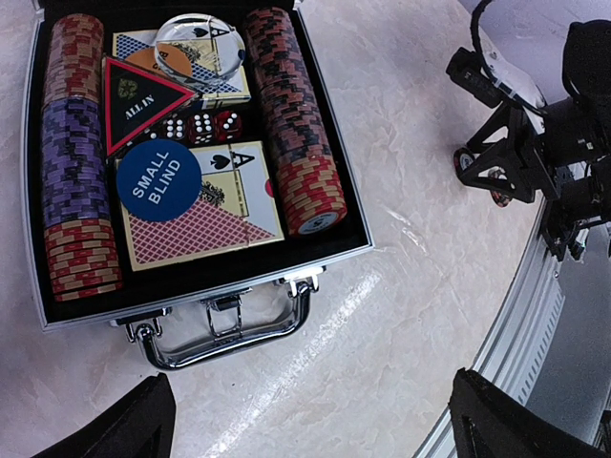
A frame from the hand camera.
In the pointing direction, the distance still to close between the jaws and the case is 4.1in.
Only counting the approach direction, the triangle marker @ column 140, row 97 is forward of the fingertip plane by 4.7in.
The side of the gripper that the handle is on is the left.
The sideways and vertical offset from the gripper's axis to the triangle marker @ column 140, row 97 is 3.7in to the left and 3.2in up.
